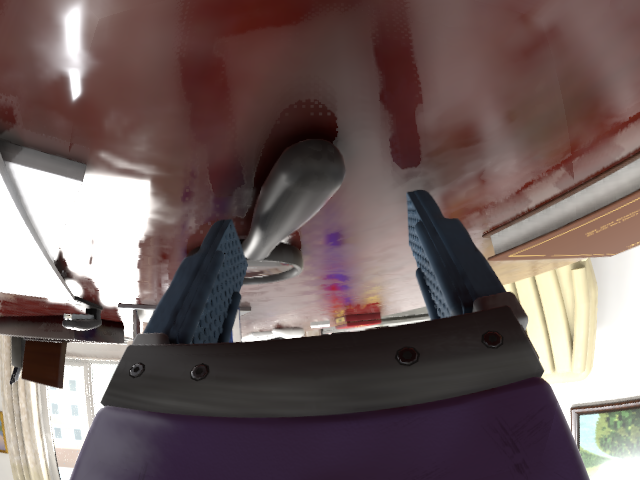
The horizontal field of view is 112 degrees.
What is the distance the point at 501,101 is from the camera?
9.2cm

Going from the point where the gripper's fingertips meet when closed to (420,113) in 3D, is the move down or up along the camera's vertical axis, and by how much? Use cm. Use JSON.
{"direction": "up", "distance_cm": 3.7}

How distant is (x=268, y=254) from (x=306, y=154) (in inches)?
3.94

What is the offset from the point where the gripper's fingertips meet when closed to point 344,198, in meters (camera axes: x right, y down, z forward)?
(0.011, -0.016, 0.003)

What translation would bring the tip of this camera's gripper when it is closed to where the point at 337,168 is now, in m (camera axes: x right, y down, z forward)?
(0.005, -0.018, -0.052)

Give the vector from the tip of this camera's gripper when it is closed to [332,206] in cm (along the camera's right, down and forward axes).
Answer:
(0.5, -1.2, 1.0)

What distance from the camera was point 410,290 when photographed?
1.630 ft

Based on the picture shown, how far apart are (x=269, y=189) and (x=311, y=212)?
0.064 feet

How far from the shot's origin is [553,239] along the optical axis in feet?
0.64

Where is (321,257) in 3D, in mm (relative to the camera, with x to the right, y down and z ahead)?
(1, 14, 254)

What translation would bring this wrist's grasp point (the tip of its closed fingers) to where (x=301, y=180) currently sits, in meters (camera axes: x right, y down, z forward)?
(-0.007, -0.014, -0.052)

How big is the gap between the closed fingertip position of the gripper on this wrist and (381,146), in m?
0.05

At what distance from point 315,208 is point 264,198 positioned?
1.9 centimetres

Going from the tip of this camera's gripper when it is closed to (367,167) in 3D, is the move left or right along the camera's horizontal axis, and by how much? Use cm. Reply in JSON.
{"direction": "right", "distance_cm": 1.8}

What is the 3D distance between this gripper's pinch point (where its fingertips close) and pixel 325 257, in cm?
10.3

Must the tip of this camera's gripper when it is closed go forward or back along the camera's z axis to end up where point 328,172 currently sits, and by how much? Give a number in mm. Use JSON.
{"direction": "back", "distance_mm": 53}

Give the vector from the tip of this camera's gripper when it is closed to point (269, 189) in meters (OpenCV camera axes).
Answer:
(-0.019, -0.013, -0.039)

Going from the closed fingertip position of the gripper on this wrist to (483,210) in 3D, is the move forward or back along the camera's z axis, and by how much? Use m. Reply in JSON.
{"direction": "forward", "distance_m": 0.036}

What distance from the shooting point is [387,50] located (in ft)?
0.24

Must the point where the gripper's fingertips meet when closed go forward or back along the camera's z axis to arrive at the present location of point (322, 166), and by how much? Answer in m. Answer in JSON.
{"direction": "back", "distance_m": 0.055}
